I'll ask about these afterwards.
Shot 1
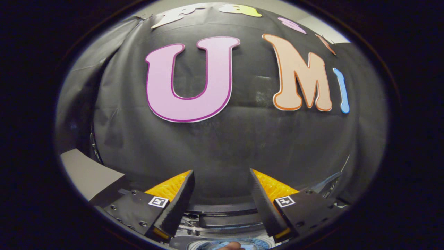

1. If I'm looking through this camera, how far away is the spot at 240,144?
32.2 cm.
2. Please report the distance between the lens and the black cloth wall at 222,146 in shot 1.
32.4 cm.
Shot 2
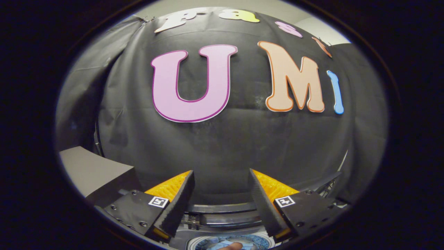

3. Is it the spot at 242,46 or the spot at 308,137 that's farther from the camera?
The spot at 308,137.
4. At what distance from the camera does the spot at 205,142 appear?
34.9 cm.
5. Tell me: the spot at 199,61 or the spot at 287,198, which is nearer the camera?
The spot at 287,198.
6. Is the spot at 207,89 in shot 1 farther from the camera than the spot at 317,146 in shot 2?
No.
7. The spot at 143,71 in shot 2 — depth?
30.2 cm.
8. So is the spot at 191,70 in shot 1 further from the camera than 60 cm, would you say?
No.
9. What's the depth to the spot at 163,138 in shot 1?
32.3 cm.
